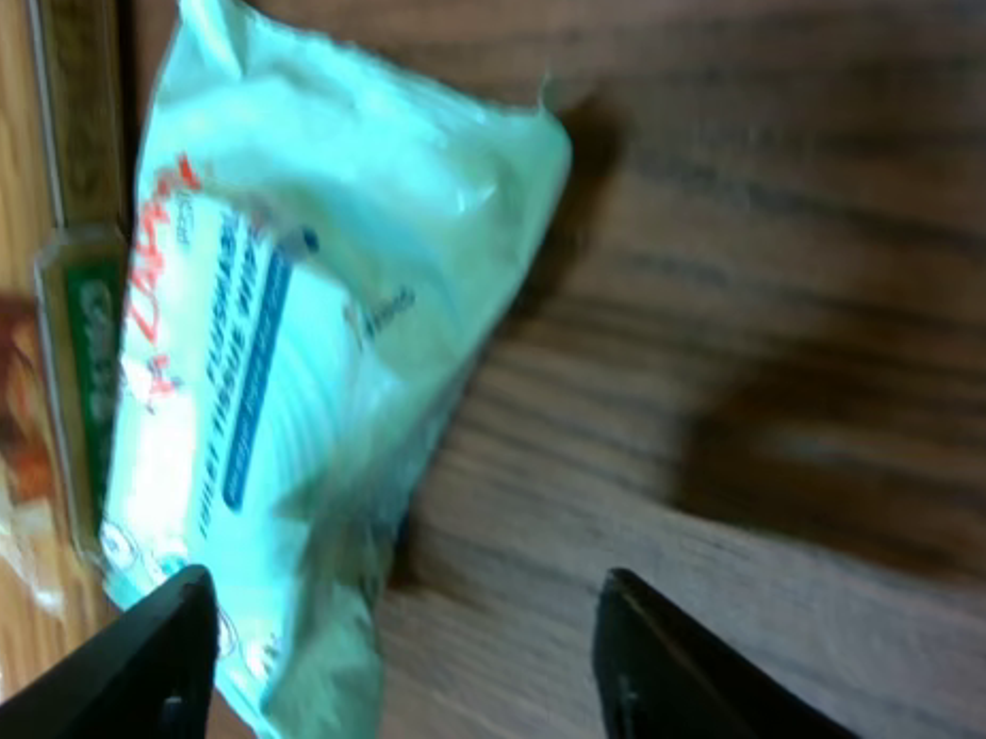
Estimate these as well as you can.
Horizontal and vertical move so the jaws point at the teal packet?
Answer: left 0.8 cm / up 5.1 cm
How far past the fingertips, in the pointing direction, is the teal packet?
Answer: about 3.0 cm
